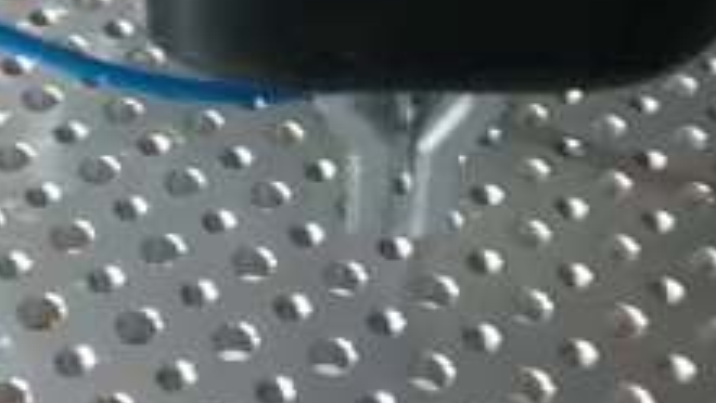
Between point (50, 73) and point (1, 346), the one lying at greater depth is point (50, 73).
From the viewpoint of this photo, point (554, 151) is 24.5 cm away.
The range from the camera to point (610, 316) is 21.5 cm.
From where the picture was taken, point (509, 310) is about 21.3 cm away.
Along the camera's viewing axis, point (349, 274) is 21.5 cm out.
The direct distance between point (610, 316) and point (509, 310) works out to 2.2 cm.
Point (434, 264) is at a depth of 22.0 cm.
